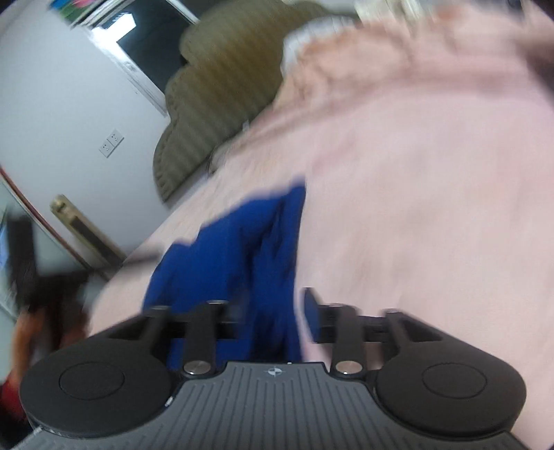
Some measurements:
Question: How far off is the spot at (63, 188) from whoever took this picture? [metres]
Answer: 1.27 m

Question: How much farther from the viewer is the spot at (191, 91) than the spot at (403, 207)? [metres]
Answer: 1.15 m

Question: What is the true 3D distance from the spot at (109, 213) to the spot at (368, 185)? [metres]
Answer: 1.70 m

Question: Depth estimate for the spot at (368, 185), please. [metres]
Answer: 0.21 m

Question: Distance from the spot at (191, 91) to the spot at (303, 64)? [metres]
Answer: 0.97 m

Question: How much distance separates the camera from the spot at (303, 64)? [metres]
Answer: 0.64 m

